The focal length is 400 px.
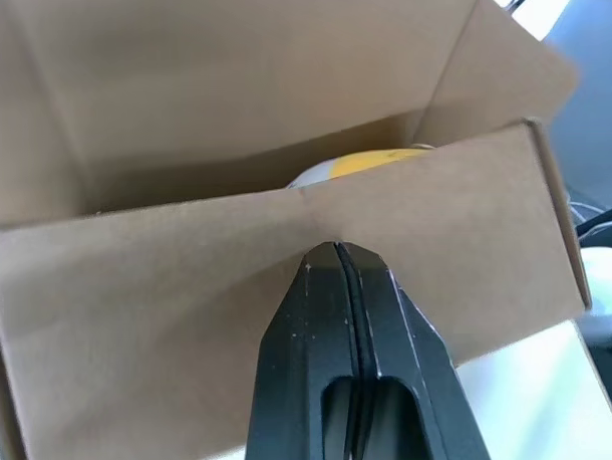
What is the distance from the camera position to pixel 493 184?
0.374 ft

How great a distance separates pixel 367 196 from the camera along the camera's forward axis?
107 mm

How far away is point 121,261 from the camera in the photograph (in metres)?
0.090

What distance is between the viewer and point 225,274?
0.310 feet

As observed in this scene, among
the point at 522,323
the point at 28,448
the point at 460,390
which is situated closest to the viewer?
the point at 460,390

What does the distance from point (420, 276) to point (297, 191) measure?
1.60 inches

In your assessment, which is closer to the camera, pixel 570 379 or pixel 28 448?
pixel 28 448

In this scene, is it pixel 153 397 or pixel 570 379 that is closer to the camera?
pixel 153 397

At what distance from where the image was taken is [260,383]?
6.0 cm

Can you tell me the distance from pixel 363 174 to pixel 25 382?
0.306 feet

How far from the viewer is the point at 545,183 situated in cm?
11.8

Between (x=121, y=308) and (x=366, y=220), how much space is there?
6.3 centimetres

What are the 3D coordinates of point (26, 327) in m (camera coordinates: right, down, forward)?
(-0.060, 0.021, 0.084)

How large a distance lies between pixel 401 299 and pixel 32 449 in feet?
0.274

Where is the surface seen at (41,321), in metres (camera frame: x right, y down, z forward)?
(-0.057, 0.020, 0.085)

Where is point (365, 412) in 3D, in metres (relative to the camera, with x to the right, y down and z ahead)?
(0.009, 0.029, 0.063)

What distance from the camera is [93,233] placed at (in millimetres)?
90

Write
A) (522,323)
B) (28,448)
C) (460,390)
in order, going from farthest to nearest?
(522,323)
(28,448)
(460,390)

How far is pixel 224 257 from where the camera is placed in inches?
3.75

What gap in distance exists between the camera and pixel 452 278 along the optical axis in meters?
0.108

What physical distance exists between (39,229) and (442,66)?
0.679ft
